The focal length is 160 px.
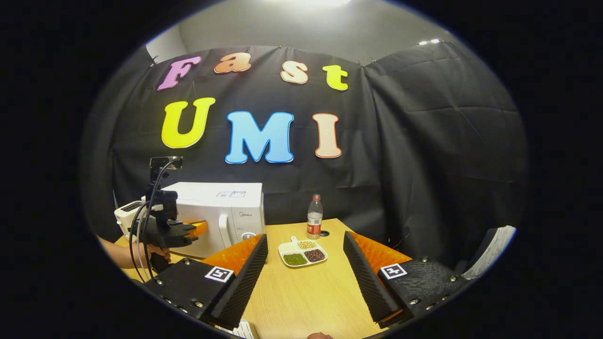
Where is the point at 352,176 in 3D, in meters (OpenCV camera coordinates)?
(0.286, 0.031, 0.857)

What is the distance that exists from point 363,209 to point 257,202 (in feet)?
2.246

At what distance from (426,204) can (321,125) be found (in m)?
0.759

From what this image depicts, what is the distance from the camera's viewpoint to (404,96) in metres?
0.621

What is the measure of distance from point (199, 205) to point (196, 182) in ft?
1.189

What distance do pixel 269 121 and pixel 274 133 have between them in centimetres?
7.8

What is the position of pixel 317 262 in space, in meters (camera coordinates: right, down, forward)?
(0.046, 0.340, 0.413)

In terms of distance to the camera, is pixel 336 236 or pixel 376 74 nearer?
pixel 336 236

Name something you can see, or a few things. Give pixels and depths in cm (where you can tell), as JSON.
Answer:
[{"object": "tray", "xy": [302, 253], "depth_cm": 45.5}, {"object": "small white appliance", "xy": [126, 212]}, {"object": "plastic bottle", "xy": [314, 216], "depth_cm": 58.0}, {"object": "wooden table", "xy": [306, 296]}, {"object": "microwave", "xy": [226, 214], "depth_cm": 35.3}]

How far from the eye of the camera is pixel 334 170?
2.732ft

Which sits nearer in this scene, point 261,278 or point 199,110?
point 261,278

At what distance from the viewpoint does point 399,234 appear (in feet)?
2.229

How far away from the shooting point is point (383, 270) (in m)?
0.063

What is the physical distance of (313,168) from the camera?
0.802 meters

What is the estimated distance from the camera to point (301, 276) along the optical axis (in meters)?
0.342

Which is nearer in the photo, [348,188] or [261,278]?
[261,278]

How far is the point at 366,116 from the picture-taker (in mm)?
846

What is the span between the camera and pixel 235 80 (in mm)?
627
